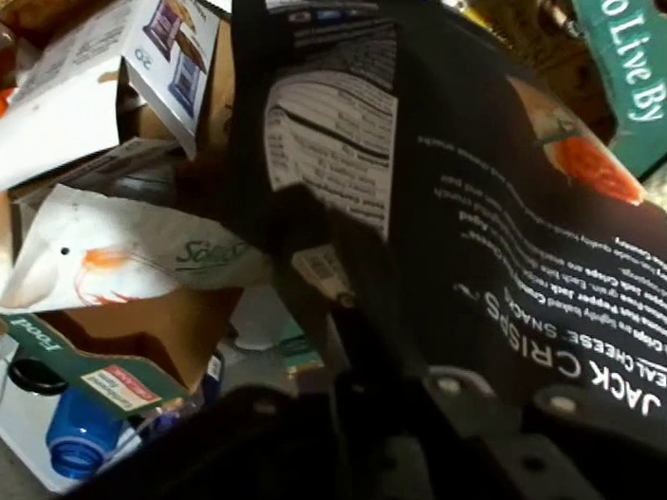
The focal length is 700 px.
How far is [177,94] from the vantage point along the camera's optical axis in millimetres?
569

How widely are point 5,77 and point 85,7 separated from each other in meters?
0.110

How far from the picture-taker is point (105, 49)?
1.789 ft

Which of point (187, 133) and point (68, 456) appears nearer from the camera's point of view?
point (187, 133)

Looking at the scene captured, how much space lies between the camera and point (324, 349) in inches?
6.48

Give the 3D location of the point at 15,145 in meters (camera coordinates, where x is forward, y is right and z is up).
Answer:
(0.522, -0.249, 0.083)

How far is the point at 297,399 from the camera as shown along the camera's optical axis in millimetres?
130

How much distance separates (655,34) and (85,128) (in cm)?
37.3

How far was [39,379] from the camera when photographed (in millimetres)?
848

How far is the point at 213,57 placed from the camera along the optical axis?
0.721m

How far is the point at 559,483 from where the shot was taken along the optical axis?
9.7cm

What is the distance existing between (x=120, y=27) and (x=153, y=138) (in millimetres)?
114

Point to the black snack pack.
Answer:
(477, 182)

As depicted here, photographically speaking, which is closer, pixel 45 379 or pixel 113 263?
pixel 113 263

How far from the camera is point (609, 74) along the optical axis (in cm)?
46.8

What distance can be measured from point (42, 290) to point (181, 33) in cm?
26.1

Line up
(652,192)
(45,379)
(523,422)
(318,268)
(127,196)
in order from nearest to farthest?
(523,422), (318,268), (652,192), (127,196), (45,379)

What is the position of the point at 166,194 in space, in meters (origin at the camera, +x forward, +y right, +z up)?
(0.609, -0.149, 0.050)
